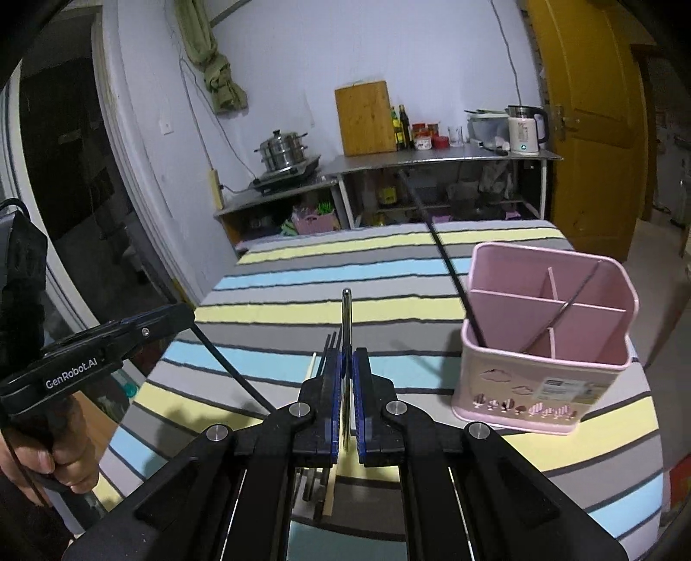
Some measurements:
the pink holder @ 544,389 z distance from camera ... 14.9 centimetres.
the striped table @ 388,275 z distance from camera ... 43.6 centimetres.
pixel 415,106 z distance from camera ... 121.3 centimetres.
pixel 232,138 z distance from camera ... 146.9 centimetres.
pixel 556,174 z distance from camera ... 93.5 centimetres.
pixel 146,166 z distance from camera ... 90.7 centimetres.
